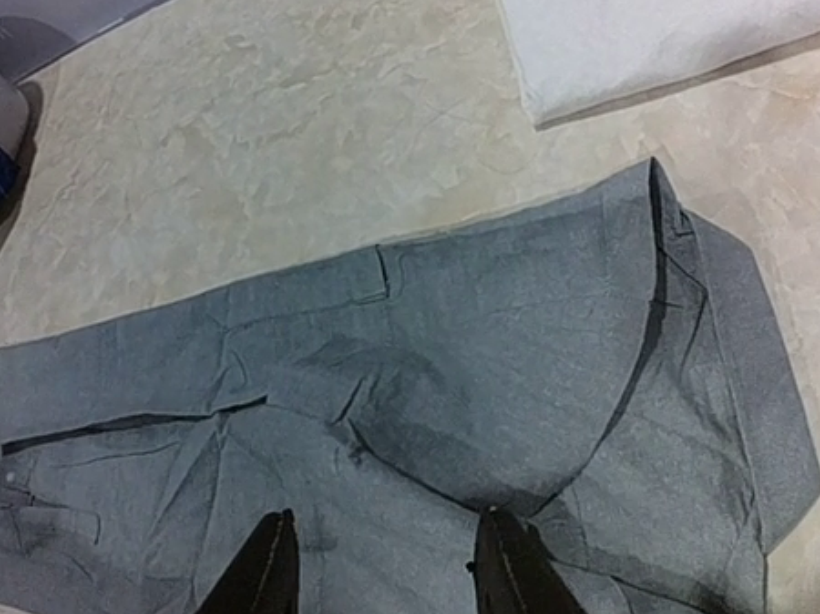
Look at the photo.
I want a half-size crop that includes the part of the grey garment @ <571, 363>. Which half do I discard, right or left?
Left.
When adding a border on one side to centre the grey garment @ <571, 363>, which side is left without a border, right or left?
Left.
